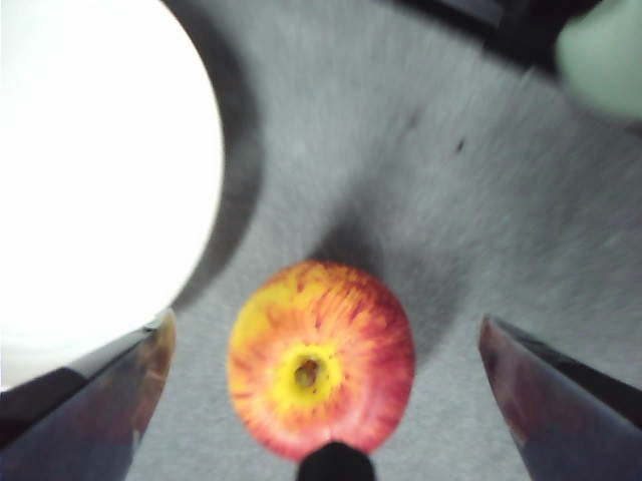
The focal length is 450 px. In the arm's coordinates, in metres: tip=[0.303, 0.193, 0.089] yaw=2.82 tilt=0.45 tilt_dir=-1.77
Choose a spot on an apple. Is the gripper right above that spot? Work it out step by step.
Apple: pixel (321, 356)
Spot straight below the gripper: (330, 321)
Offset right in the picture ≈ -0.003 m
Offset up in the picture ≈ -0.013 m
Picture right, in the arm's axes = (cos(yaw), sin(yaw)) = (cos(2.82), sin(2.82)) = (-0.949, 0.316)
Picture up, in the arm's axes = (-sin(yaw), cos(yaw)) = (-0.316, -0.949)
Move = offset right * picture right + offset up * picture up = -0.003 * (-0.949, 0.316) + (-0.013) * (-0.316, -0.949) = (0.007, 0.011) m
Target = tip + move = (0.303, 0.193) + (0.007, 0.011) = (0.310, 0.204) m
Length of the move = sqrt(0.007^2 + 0.011^2) = 0.013 m
Lined up (within 0.02 m)? 0.013 < 0.02, so yes
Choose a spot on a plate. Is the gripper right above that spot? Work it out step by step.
Plate: pixel (90, 180)
Spot straight below the gripper: (330, 321)
Offset right in the picture ≈ -0.120 m
Offset up in the picture ≈ 0.058 m
Picture right, in the arm's axes = (cos(yaw), sin(yaw)) = (cos(2.82), sin(2.82)) = (-0.949, 0.316)
Picture up, in the arm's axes = (-sin(yaw), cos(yaw)) = (-0.316, -0.949)
Move = offset right * picture right + offset up * picture up = -0.120 * (-0.949, 0.316) + 0.058 * (-0.316, -0.949) = (0.096, -0.093) m
Target = tip + move = (0.303, 0.193) + (0.096, -0.093) = (0.399, 0.100) m
Length of the move = sqrt(0.096^2 + (-0.093)^2) = 0.134 m
Lined up (within 0.02 m)? 0.134 >= 0.02, so no
